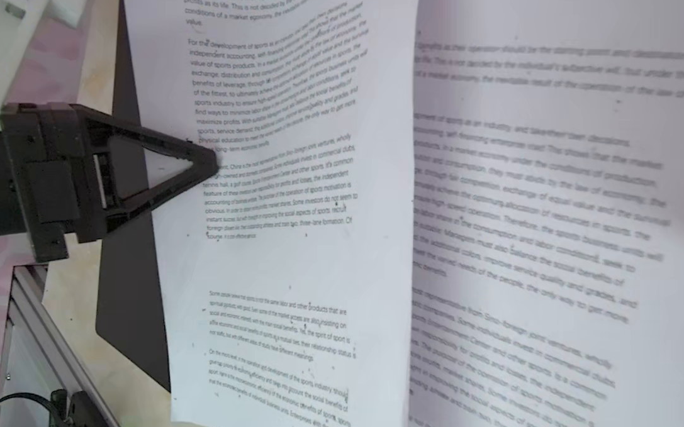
Which one is more distant from the lens: the sheet near (277, 243) or pixel (618, 380)?
Options: the sheet near (277, 243) | pixel (618, 380)
-> the sheet near (277, 243)
Camera-to-pixel (657, 185) range?
Options: 5.8 inches | 11.6 inches | 2.9 inches
-> 5.8 inches
In this picture, how far from the camera is pixel (678, 273)?
Options: 5.6 inches | 10.1 inches
-> 5.6 inches
I'm wondering how far the sheet near (277, 243) is from pixel (678, 273).
Options: 5.5 inches | 8.0 inches
-> 8.0 inches
What's the camera depth reading for pixel (676, 408)?
Options: 3.0 inches | 18.5 inches | 10.1 inches | 5.5 inches
-> 5.5 inches
What depth would a depth sensor at the camera report for pixel (531, 254)?
Options: 25.9 inches | 13.5 inches | 7.0 inches
-> 7.0 inches
